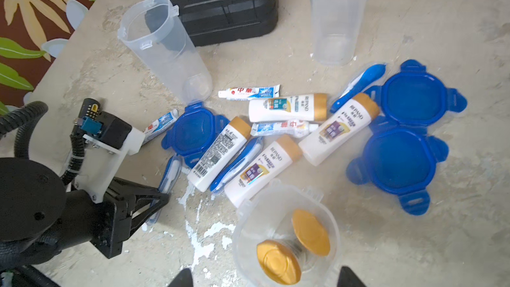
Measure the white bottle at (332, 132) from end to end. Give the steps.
Real size ≈ 12.1 cm
Edge pixels: (304, 156), (373, 100)
Apparent size = √((373 − 304)² + (156 − 100)²) = 89 px
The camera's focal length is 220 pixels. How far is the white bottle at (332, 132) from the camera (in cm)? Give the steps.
Distance = focal length × real size / apparent size = 220 × 12.1 / 89 = 29.9 cm
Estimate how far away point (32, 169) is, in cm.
17.2
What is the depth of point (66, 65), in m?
0.529
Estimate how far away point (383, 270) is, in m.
0.262
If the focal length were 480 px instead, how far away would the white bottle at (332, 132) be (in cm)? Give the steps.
Distance = focal length × real size / apparent size = 480 × 12.1 / 89 = 65.3 cm
